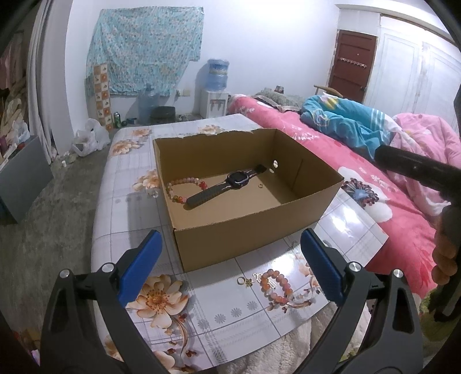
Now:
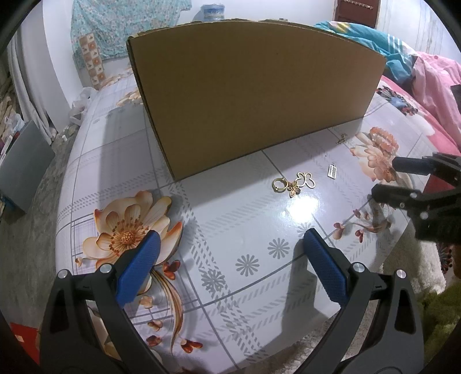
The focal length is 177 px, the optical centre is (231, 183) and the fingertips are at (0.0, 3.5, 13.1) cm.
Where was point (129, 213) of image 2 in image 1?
[156, 286]
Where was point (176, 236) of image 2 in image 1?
[185, 302]
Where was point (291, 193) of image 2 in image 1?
[247, 285]
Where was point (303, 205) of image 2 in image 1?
[252, 292]
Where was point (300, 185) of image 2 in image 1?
[253, 281]
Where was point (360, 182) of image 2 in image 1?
[295, 278]
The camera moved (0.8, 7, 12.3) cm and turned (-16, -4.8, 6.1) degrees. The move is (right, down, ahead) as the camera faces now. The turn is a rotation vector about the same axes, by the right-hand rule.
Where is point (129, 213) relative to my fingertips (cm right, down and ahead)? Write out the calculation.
In image 1: (156, 286)
Lens distortion: too large to triangulate
Depth by eye: about 12.4 cm
Right of the camera: about -8.3 cm
Down from the camera: about 2.4 cm
Offset = (right, down, depth) - fingertips = (-8.3, 2.4, 12.4) - (0.0, 3.5, 13.1) = (-8.3, -1.1, -0.7) cm
Between the fingers? no
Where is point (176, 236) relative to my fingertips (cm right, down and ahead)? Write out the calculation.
In image 1: (185, 302)
Lens distortion: too large to triangulate
Depth by eye: about 11.6 cm
Right of the camera: about -3.9 cm
Down from the camera: about 3.7 cm
Offset = (right, down, depth) - fingertips = (-3.9, 3.7, 11.6) - (0.0, 3.5, 13.1) = (-3.9, 0.2, -1.5) cm
Between the fingers? maybe
